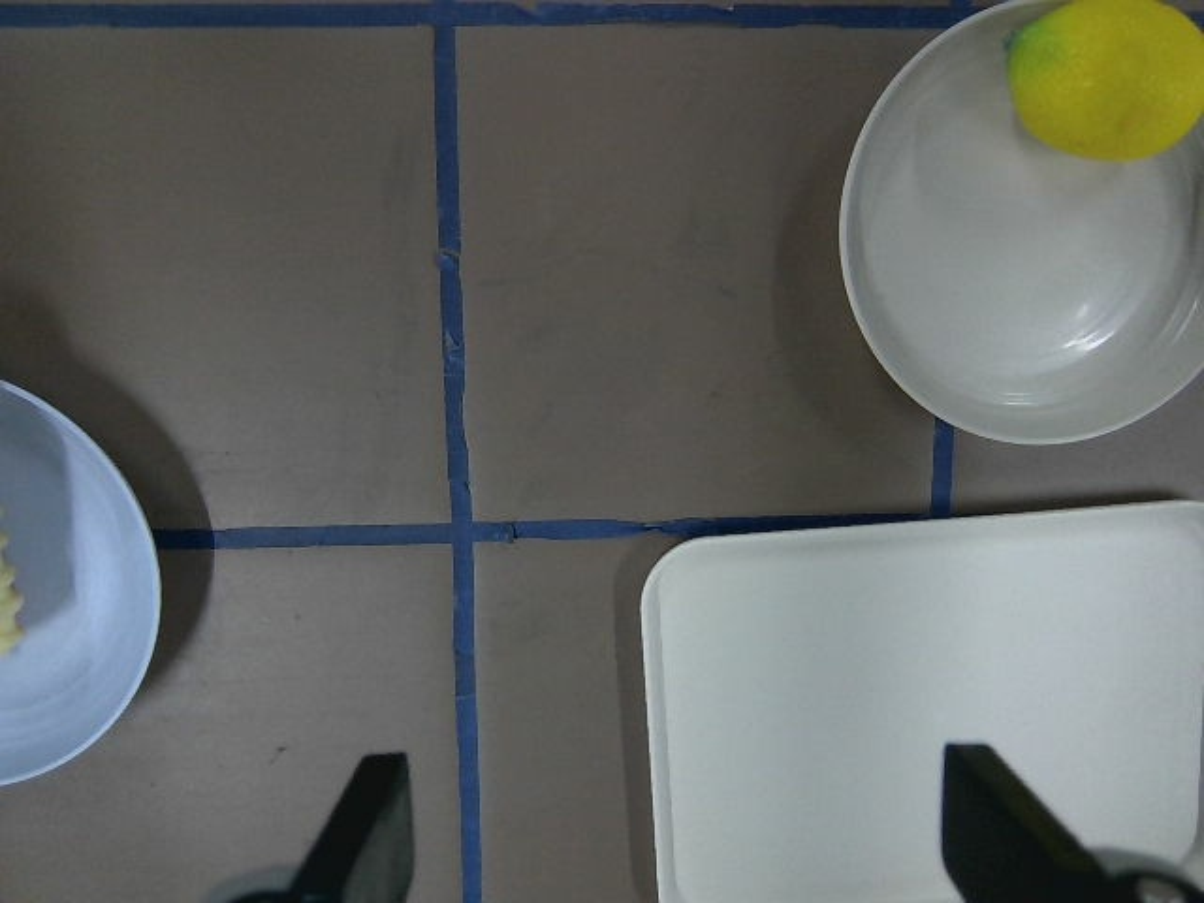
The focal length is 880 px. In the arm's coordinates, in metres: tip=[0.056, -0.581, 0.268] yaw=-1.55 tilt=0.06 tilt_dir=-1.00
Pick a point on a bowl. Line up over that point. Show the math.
Bowl: at (81, 546)
Going straight down, the gripper lands at: (606, 524)
Offset right in the picture: about -0.251 m
Offset up in the picture: about -0.003 m
Picture right, in the arm's axes = (cos(yaw), sin(yaw)) = (cos(-1.55), sin(-1.55)) = (0.021, -1.000)
Picture up, in the arm's axes = (-sin(yaw), cos(yaw)) = (1.000, 0.021)
Move = offset right * picture right + offset up * picture up = -0.251 * (0.021, -1.000) + (-0.003) * (1.000, 0.021) = (-0.008, 0.251) m
Target = tip + move = (0.056, -0.581) + (-0.008, 0.251) = (0.048, -0.330) m
Distance to move = sqrt((-0.008)^2 + 0.251^2) = 0.251 m
Lined up before the move (within 0.02 m)? 0.251 >= 0.02, so no
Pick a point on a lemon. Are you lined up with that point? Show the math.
Lemon: at (1105, 74)
Going straight down, the gripper lands at: (606, 524)
Offset right in the picture: about 0.204 m
Offset up in the picture: about 0.190 m
Picture right, in the arm's axes = (cos(yaw), sin(yaw)) = (cos(-1.55), sin(-1.55)) = (0.021, -1.000)
Picture up, in the arm's axes = (-sin(yaw), cos(yaw)) = (1.000, 0.021)
Move = offset right * picture right + offset up * picture up = 0.204 * (0.021, -1.000) + 0.190 * (1.000, 0.021) = (0.194, -0.200) m
Target = tip + move = (0.056, -0.581) + (0.194, -0.200) = (0.250, -0.781) m
Distance to move = sqrt(0.194^2 + (-0.200)^2) = 0.279 m
Lined up (within 0.02 m)? 0.279 >= 0.02, so no
